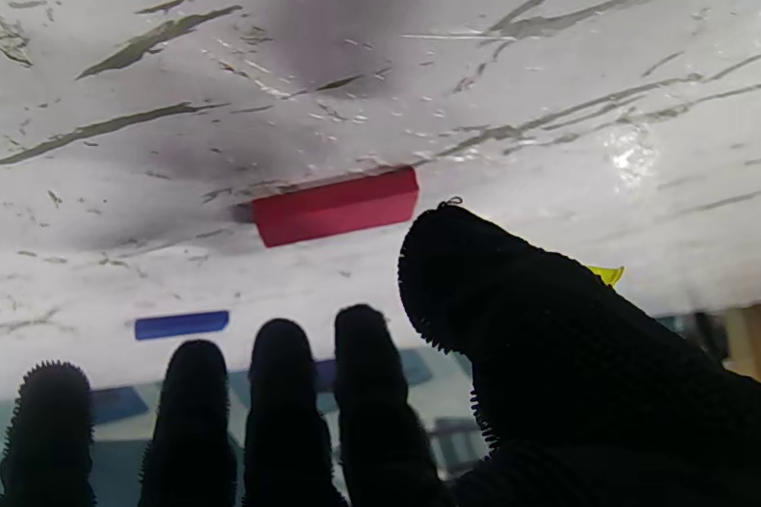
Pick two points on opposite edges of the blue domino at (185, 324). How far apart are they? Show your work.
Real size ≈ 4.3 cm
Edge pixels: (135, 330), (228, 320)
Size in pixels = √((228 - 135)² + (330 - 320)²) = 94 px
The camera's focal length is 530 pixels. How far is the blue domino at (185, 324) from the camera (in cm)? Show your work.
Distance from the camera = focal length · real size / size in pixels = 530 · 4.3 / 94 = 24.2 cm
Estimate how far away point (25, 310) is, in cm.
19.4
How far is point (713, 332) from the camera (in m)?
1.131
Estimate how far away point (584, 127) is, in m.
0.125
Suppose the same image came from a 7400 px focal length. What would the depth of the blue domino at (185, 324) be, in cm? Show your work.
Distance from the camera = focal length · real size / size in pixels = 7400 · 4.3 / 94 = 338.5 cm
